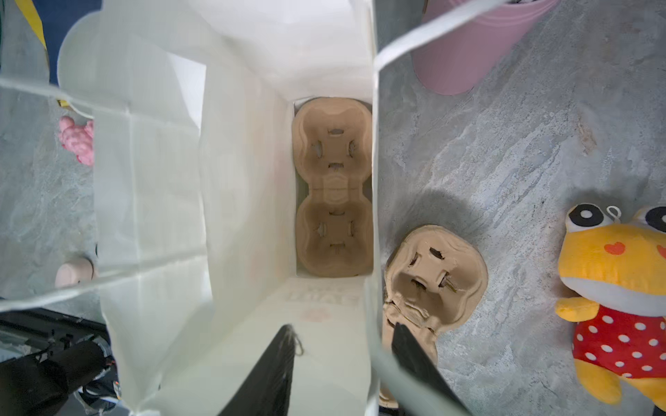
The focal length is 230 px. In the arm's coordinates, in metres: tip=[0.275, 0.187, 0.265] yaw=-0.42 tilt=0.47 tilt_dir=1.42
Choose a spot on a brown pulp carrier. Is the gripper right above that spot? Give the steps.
Brown pulp carrier: at (333, 187)
Going straight down, the gripper lands at: (361, 239)
Error right in the picture: about -0.036 m
Error up in the picture: about 0.069 m
Picture right, in the arm's axes = (cos(yaw), sin(yaw)) = (cos(-0.42), sin(-0.42)) = (0.913, -0.408)
Picture up, in the arm's axes = (-sin(yaw), cos(yaw)) = (0.408, 0.913)
Move = error right * picture right + error up * picture up = -0.036 * (0.913, -0.408) + 0.069 * (0.408, 0.913) = (-0.005, 0.078) m
Target = tip + move = (0.275, 0.187) + (-0.005, 0.078) = (0.270, 0.265) m
Distance to move = sqrt((-0.005)^2 + 0.078^2) = 0.078 m
Lined up (within 0.02 m)? 0.078 >= 0.02, so no
